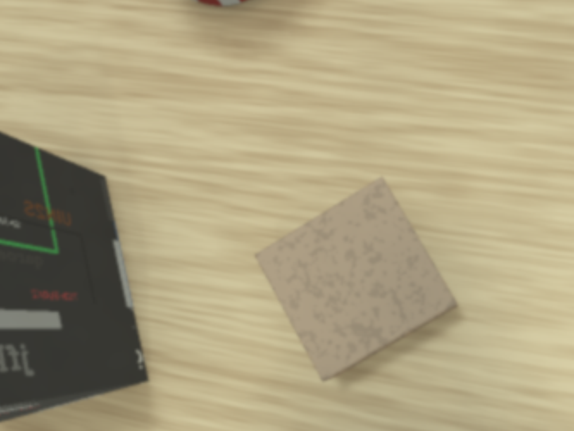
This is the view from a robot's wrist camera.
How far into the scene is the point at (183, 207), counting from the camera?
27.8 centimeters

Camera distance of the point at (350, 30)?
26.7 centimeters

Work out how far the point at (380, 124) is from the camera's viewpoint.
25.1 centimeters

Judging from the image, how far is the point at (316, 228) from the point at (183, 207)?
8.5 centimeters

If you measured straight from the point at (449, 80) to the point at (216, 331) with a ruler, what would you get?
17.0 centimeters

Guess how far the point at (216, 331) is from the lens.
25.7 centimeters

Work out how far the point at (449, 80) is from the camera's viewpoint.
24.4 centimeters

